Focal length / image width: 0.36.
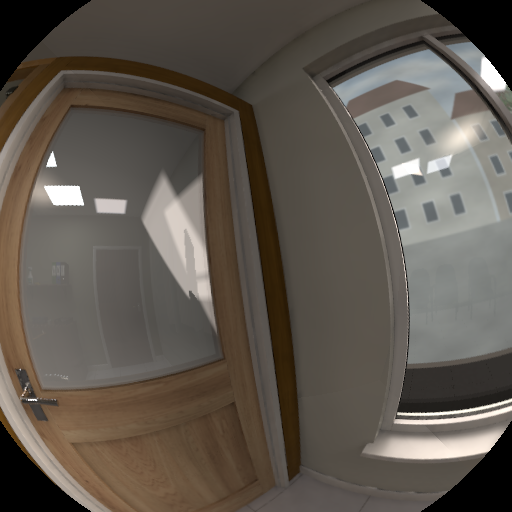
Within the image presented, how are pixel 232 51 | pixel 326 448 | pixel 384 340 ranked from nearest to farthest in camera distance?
1. pixel 384 340
2. pixel 326 448
3. pixel 232 51

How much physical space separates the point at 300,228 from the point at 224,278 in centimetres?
31.3

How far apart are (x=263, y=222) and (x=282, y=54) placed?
109.8cm

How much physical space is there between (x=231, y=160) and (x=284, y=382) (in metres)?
0.873

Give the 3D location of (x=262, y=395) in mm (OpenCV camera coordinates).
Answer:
(23, 491, 515)

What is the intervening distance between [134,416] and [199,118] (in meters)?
1.048

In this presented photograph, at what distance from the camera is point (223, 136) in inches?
26.14

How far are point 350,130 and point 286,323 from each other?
2.574 feet

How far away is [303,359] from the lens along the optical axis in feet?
2.003

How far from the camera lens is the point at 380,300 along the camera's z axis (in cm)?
42.3

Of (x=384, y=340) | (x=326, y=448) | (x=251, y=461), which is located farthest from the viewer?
(x=326, y=448)

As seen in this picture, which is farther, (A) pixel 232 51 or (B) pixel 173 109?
(A) pixel 232 51

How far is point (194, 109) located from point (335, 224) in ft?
2.430

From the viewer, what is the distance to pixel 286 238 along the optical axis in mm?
678

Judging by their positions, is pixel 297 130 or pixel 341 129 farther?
pixel 297 130

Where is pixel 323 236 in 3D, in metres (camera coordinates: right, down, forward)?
(0.218, -0.063, 0.563)

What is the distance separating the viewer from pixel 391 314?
1.363 ft

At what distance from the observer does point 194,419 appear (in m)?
0.380

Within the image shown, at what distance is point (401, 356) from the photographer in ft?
1.334

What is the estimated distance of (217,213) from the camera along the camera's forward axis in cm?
58.1

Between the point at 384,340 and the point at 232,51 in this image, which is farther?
the point at 232,51

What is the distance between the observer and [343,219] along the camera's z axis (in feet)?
1.670

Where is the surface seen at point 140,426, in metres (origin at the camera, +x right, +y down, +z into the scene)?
(-0.308, 0.455, 0.264)
